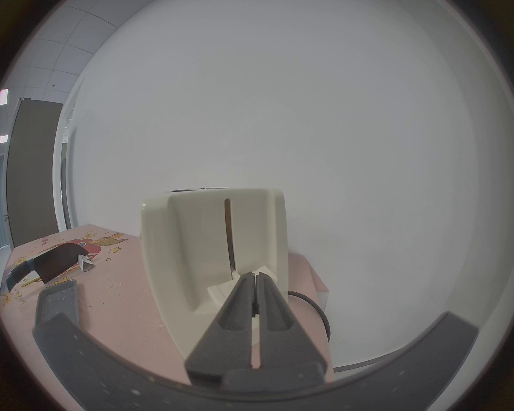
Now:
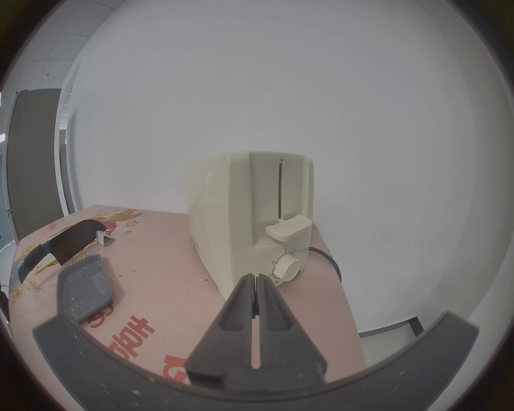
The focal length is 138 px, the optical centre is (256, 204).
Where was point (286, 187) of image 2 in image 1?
[240, 232]
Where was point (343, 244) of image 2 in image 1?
[341, 274]
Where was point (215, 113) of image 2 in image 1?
[195, 138]
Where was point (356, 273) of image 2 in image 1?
[358, 304]
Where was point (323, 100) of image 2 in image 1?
[308, 116]
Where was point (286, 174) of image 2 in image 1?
[238, 214]
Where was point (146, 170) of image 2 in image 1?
[132, 195]
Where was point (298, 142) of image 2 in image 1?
[282, 165]
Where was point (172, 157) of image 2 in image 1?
[154, 183]
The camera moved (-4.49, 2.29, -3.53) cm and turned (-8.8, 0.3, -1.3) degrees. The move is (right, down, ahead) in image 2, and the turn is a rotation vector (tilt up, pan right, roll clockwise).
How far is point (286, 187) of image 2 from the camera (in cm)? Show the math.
Match in image 1: (240, 232)
Lens distortion: small
Without the rotation = (240, 232) rotated by (8.8, -0.3, 1.3) degrees = (239, 210)
Disparity in x = 239 − 286 = -47 px
Pixels from centre = 239 − 256 = -17 px
Depth = (focal length × move right − pixels from centre × move ahead) / disparity = (138 × (-4.49) − (-17) × (-3.53)) / (-47) = (-619.62 − 60.01) / (-47) = -679.63 / (-47) = 14.5 cm
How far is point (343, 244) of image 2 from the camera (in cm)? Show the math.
Match in image 1: (341, 274)
Lens distortion: too large to triangulate
Depth by eye ≈ 37.9 cm
